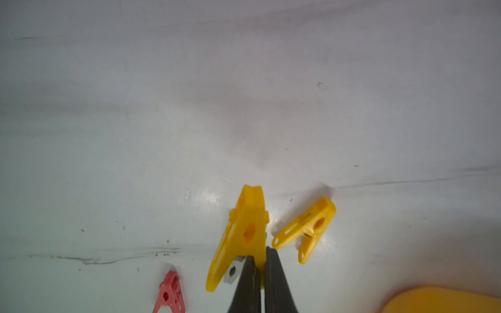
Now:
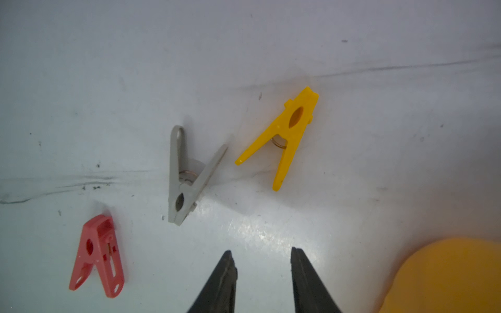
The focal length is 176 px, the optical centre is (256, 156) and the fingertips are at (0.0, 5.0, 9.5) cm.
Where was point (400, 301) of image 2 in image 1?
out of view
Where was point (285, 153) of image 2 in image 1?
[310, 243]
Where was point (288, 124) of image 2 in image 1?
[313, 227]
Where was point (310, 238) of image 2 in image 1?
[323, 284]
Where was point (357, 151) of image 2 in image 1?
[361, 233]
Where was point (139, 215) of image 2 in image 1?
[198, 271]
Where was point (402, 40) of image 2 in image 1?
[398, 165]
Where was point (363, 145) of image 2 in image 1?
[366, 229]
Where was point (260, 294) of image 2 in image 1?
out of view
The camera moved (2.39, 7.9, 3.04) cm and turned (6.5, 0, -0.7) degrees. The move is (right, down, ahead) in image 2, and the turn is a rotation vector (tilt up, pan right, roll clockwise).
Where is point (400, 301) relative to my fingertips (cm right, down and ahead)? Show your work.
Same point in image 1: out of view, so can't triangulate
Depth ≈ 12.1 cm
Right of the camera ≈ 9.9 cm
Down from the camera ≈ 9.4 cm
Offset = (right, down, depth) - fingertips = (9.9, 9.4, 12.1) - (0.0, 5.0, 9.5) = (9.9, 4.4, 2.6) cm
Between the fingers? no
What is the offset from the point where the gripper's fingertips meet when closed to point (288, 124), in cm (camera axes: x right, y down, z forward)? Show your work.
Same point in image 1: (313, 227)
Lens distortion: small
With the camera's turn undone = (313, 227) rotated by (-6.5, 0, 0.7) degrees = (315, 252)
Shift in y = 252 - 124 = 128 px
Pixels from centre = 252 - 156 = 96 px
Depth = (focal length * move down - pixels from centre * move ahead) / shift = (176 * 7.9 - 96 * 3.04) / 128 = (1390.4 - 291.84) / 128 = 1098.56 / 128 = 8.6 cm
Right of the camera = (x - centre x) * depth / focal length = (288 - 256) * 8.6 / 176 = 1.6 cm
Down from the camera = (y - centre y) * depth / focal length = (124 - 156) * 8.6 / 176 = -1.6 cm
Offset = (right, down, depth) - fingertips = (1.6, -1.6, 8.6) - (0.0, 5.0, 9.5) = (1.6, -6.6, -0.9) cm
Between the fingers? no
